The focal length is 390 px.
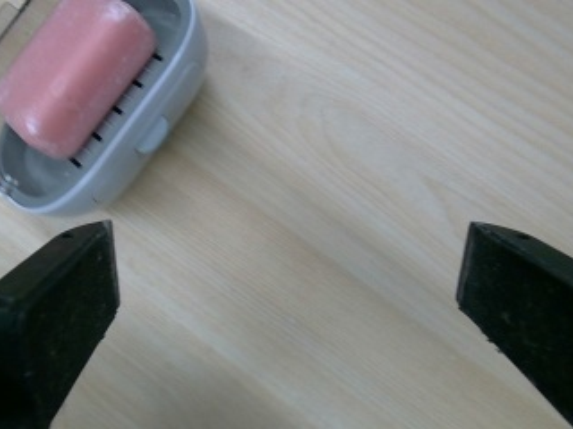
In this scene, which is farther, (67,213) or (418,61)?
(418,61)

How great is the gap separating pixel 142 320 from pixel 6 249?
0.094 metres

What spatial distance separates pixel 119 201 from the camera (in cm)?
22.5

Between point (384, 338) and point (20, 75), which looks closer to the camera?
point (20, 75)

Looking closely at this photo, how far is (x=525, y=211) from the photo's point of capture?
0.234m

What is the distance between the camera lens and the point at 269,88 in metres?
0.231

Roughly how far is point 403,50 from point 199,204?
151 millimetres

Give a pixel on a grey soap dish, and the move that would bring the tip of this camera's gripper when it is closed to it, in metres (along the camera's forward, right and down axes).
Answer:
(171,84), offset (0.072, -0.055, -0.069)

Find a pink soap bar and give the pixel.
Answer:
(76, 75)

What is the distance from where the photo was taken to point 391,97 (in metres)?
0.234

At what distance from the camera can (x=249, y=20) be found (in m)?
0.232

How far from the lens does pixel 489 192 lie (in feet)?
0.767

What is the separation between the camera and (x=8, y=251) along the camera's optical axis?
0.725 ft

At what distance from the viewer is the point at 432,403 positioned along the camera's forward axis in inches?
8.98

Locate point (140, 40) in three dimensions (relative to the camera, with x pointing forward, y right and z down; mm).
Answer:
(177, -69, -82)

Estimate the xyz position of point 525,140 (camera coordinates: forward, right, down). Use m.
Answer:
(0.236, 0.137, -0.043)

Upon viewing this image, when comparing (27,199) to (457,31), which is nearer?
(27,199)

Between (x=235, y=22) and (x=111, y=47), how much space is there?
0.088 m

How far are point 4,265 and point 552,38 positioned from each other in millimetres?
351
